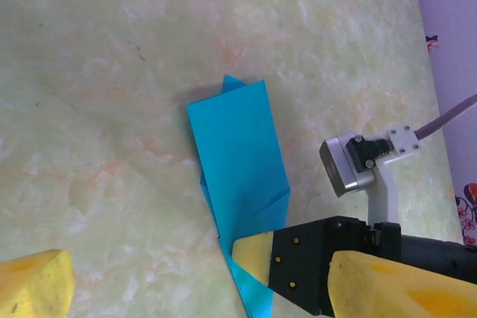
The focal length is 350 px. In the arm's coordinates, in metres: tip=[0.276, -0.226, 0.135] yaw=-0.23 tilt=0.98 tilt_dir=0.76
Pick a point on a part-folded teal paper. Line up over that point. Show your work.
Part-folded teal paper: at (235, 148)
Spot straight below the gripper: (60, 235)
Error right in the picture: about 0.125 m
Error up in the picture: about 0.066 m
Picture right, in the arm's axes = (cos(yaw), sin(yaw)) = (cos(-0.23), sin(-0.23)) = (0.974, -0.228)
Picture up, in the arm's axes = (-sin(yaw), cos(yaw)) = (0.228, 0.974)
Move = error right * picture right + error up * picture up = 0.125 * (0.974, -0.228) + 0.066 * (0.228, 0.974) = (0.137, 0.036) m
New position = tip + move = (0.276, -0.226) + (0.137, 0.036) = (0.413, -0.190) m
Distance to move = sqrt(0.137^2 + 0.036^2) = 0.142 m
Lined up before moving (within 0.02 m)? 0.142 >= 0.02, so no
